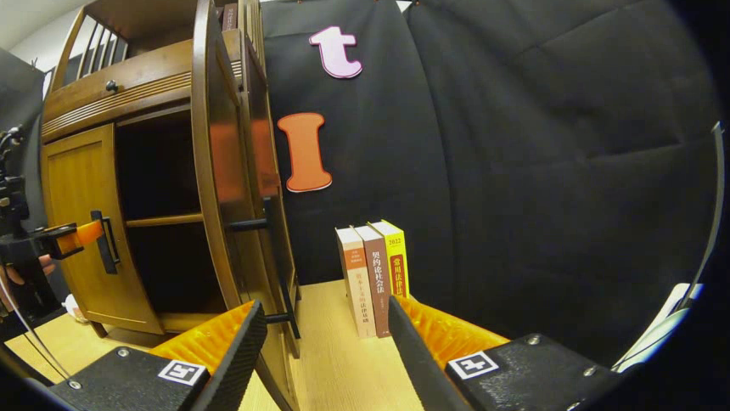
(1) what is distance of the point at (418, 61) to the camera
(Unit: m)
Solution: About 1.046 m
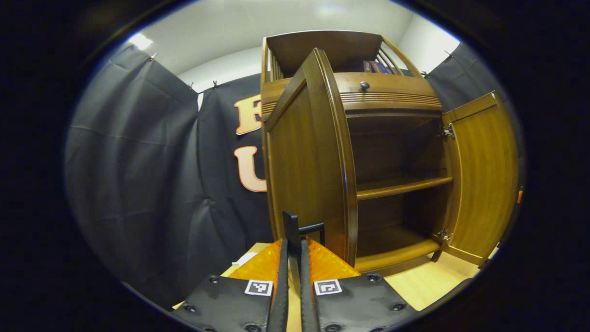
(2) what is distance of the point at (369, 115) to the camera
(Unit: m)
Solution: About 0.343 m
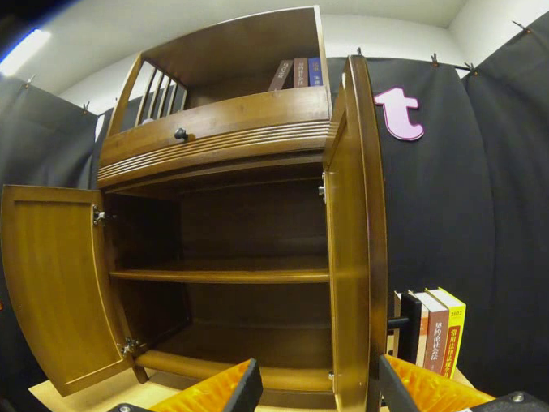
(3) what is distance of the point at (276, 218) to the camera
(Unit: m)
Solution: About 0.861 m
